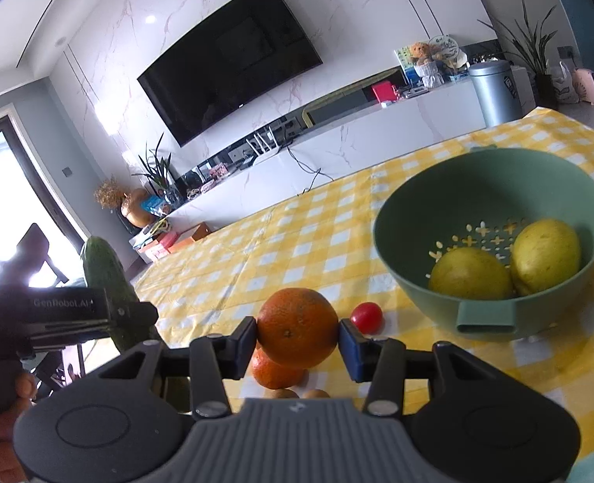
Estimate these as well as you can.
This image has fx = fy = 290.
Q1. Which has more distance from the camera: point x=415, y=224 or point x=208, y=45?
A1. Point x=208, y=45.

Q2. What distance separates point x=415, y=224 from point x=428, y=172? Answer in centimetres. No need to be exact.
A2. They're about 6 centimeters apart.

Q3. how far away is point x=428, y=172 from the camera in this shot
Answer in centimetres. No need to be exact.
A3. Depth: 26 centimeters.

